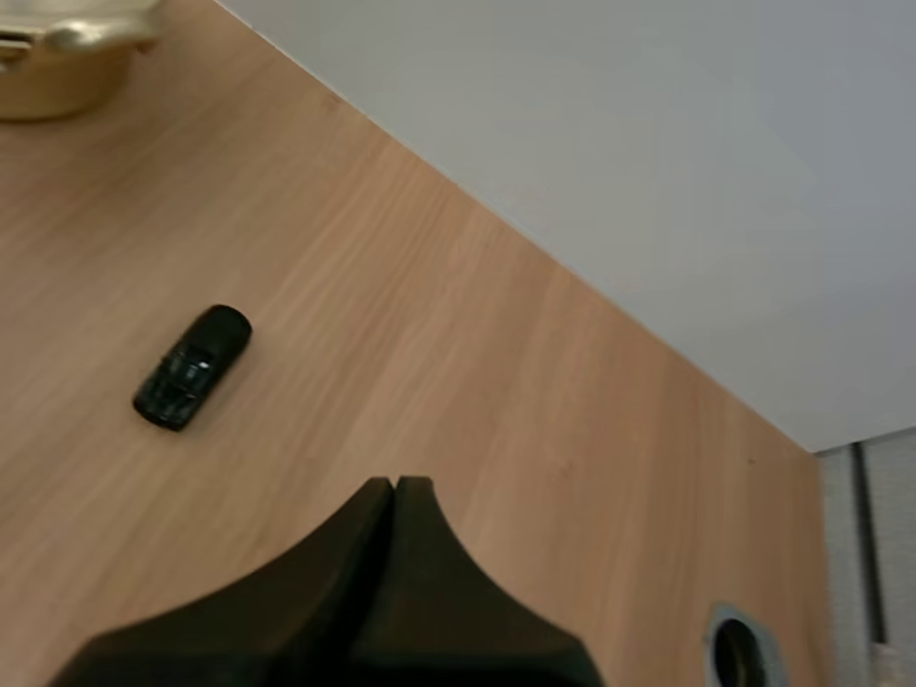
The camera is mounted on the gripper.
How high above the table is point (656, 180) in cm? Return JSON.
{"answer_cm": 10.5}

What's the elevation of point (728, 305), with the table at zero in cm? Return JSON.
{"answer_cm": 6.6}

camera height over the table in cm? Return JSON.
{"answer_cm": 29.1}

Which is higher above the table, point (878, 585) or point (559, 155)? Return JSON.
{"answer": "point (559, 155)"}

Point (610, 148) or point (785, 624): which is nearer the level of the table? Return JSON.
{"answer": "point (785, 624)"}

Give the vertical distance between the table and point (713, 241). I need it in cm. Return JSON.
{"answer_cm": 9.9}

